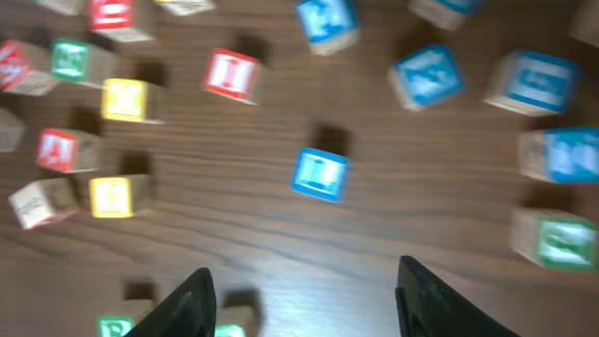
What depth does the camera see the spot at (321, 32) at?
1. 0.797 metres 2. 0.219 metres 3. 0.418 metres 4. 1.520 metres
2
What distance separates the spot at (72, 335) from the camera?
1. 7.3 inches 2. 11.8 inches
2
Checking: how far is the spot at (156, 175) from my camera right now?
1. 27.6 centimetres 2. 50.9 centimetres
1
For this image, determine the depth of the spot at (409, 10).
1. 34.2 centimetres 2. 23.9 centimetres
2
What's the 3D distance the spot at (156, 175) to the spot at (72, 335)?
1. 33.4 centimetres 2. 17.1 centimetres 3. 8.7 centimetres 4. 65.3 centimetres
2
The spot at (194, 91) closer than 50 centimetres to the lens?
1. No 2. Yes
2
